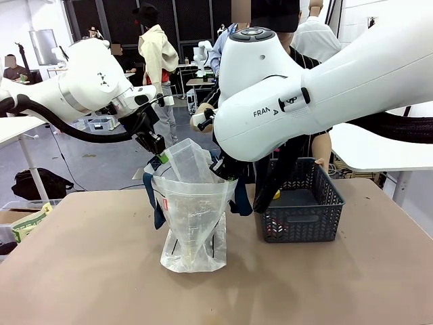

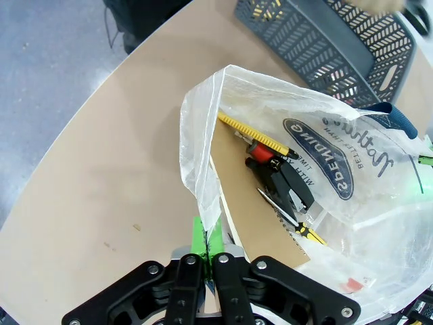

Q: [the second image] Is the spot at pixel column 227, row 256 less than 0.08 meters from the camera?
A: nope
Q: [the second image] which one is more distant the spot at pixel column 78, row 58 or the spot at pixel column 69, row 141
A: the spot at pixel column 78, row 58
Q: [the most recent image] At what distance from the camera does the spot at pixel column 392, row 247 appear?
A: roughly 0.272 meters
